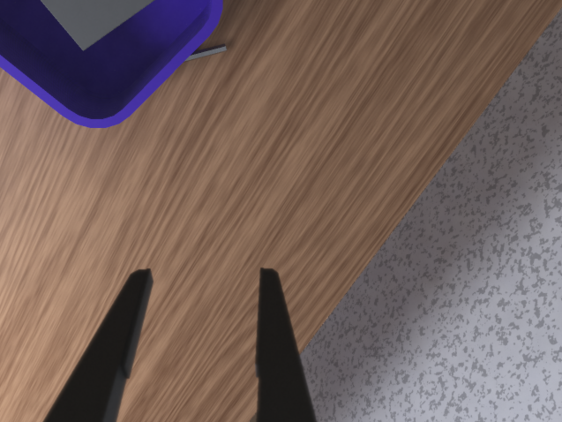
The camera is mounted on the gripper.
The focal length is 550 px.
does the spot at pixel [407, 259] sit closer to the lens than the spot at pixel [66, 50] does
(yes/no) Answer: no
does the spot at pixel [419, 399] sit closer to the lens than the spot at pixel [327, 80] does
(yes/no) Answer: no
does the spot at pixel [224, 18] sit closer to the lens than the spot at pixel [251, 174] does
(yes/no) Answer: yes
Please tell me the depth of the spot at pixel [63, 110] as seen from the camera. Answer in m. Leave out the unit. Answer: 0.333
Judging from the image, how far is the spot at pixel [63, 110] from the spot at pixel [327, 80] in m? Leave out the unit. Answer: 0.178
